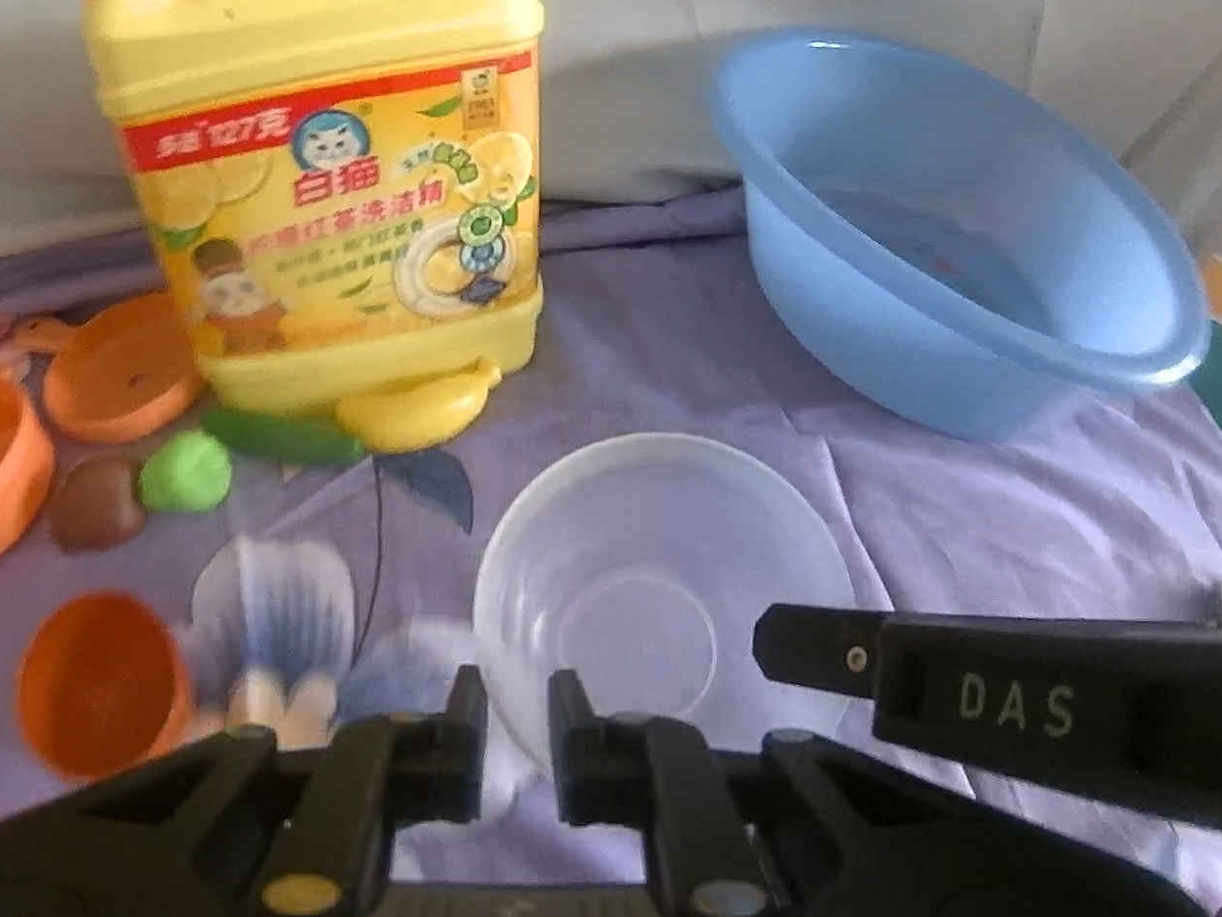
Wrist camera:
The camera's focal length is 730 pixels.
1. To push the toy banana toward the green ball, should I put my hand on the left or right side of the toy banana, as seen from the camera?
right
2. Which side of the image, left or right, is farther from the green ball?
right
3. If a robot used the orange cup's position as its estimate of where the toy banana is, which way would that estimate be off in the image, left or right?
left
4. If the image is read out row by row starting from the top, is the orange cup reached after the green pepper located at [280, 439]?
yes
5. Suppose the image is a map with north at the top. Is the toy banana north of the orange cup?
yes
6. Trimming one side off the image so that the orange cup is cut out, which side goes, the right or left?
left
